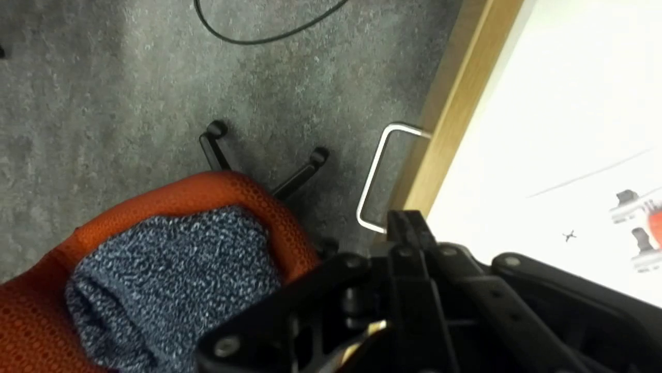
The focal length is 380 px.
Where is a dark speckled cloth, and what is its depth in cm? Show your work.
Position in the image: (173, 276)
Endpoints: (82, 342), (266, 244)
Apparent size = √((266 − 82)² + (342 − 244)²) = 208 px
Physical size ≈ 42.8 cm
Depth = focal length × physical size ÷ apparent size = 380 × 42.8 ÷ 208 = 78.2 cm
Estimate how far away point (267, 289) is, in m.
0.699
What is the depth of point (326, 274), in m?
0.114
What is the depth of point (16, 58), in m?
1.360
